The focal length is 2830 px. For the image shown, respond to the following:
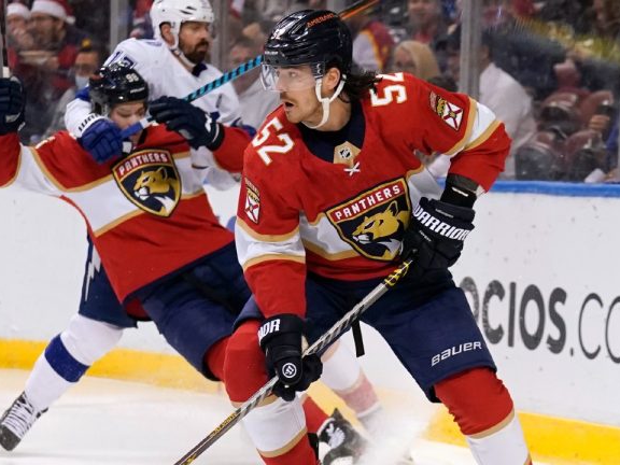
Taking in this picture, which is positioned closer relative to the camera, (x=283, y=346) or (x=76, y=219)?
(x=283, y=346)

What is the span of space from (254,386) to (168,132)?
2.20 m

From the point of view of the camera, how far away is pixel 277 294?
6.13m

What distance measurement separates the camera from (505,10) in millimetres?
10221

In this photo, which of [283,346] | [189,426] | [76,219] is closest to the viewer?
[283,346]

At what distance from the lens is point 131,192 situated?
8.49m

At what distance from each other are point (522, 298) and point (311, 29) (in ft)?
10.5

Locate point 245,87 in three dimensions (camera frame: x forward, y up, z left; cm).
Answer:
(1192, 61, 27)

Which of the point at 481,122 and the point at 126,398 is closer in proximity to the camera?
the point at 481,122

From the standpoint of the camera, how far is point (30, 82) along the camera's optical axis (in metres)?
13.2

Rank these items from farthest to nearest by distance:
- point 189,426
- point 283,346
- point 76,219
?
point 76,219 → point 189,426 → point 283,346

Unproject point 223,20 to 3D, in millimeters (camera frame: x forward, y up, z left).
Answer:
(12066, 901, 369)

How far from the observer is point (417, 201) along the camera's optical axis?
21.2 feet

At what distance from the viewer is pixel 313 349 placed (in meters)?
6.36

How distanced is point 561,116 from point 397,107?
354 cm

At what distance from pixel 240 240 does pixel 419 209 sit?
413mm

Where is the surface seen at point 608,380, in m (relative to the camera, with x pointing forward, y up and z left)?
(8.55, -0.45, -0.90)

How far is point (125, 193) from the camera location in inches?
335

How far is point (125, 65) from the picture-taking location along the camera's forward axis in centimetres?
837

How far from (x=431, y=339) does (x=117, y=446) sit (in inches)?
133

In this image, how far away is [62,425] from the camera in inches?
402

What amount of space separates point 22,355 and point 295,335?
6637mm

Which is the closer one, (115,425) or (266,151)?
(266,151)
